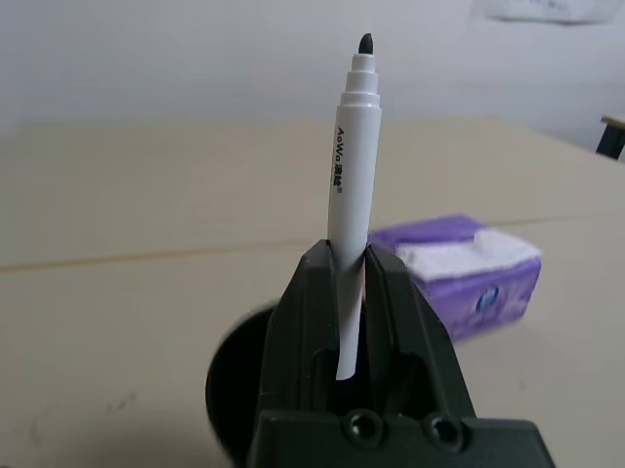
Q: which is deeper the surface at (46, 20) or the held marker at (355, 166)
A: surface at (46, 20)
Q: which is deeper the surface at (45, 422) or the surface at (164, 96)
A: surface at (164, 96)
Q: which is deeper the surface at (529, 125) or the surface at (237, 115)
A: surface at (529, 125)
